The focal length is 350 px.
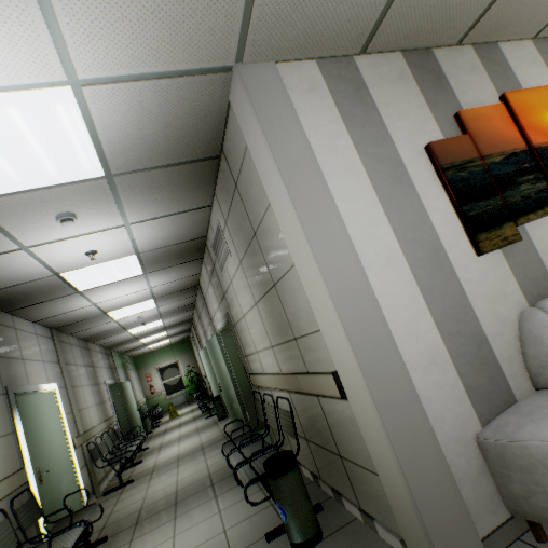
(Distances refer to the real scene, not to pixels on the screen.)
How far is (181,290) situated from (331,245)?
6.23m

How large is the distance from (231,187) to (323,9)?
5.15 feet

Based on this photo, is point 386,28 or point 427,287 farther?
point 386,28

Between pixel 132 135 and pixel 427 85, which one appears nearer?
pixel 132 135

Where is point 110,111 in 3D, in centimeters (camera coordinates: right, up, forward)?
(-107, 107, 231)

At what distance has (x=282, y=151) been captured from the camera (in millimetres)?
2215

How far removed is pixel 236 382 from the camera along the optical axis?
6.76 metres

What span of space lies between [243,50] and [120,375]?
12913 mm

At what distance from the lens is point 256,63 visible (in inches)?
92.8

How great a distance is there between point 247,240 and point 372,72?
1711 mm

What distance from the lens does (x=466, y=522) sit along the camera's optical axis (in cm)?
185

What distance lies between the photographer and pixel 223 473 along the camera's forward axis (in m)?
5.00

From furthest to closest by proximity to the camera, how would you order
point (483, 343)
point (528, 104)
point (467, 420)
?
point (528, 104) > point (483, 343) > point (467, 420)

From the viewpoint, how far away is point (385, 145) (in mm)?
2488

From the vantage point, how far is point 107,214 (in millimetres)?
3518

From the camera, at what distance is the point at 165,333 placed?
1378 centimetres

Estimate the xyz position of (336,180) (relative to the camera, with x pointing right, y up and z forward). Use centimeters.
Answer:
(41, 62, 230)

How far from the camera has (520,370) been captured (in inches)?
88.3

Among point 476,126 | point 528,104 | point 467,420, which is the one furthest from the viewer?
point 528,104

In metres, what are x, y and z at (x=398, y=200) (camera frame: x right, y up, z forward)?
(0.86, 0.51, 2.38)

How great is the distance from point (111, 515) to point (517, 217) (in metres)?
6.31

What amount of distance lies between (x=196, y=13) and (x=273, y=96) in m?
0.64
